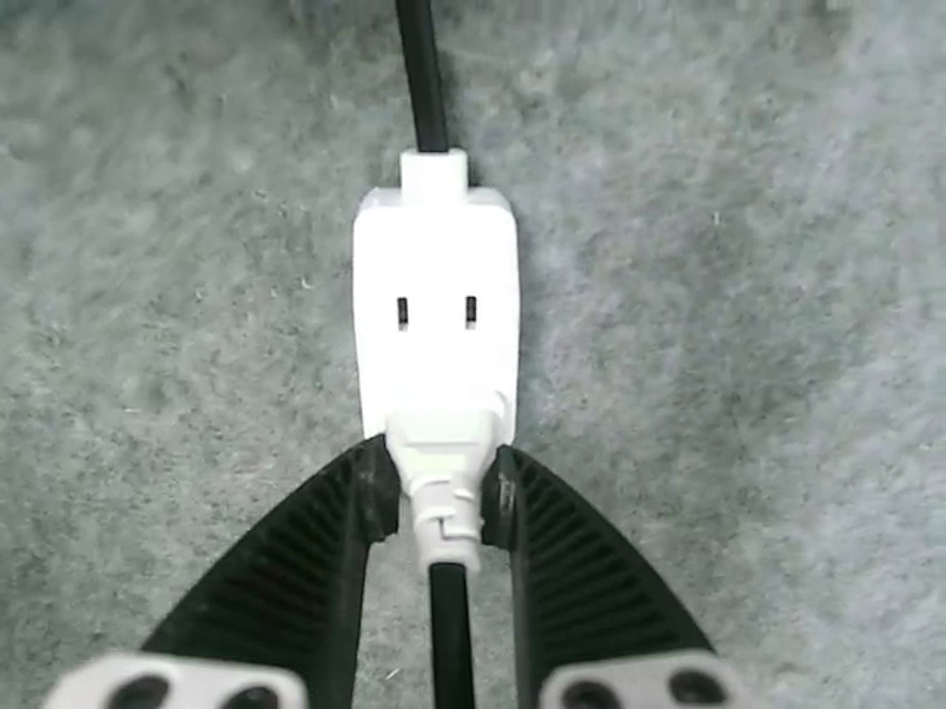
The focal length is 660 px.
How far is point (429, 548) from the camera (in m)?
0.110
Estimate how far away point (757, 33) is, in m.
0.112
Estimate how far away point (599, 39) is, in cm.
11.3
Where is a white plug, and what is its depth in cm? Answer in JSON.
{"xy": [435, 240], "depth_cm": 11.5}
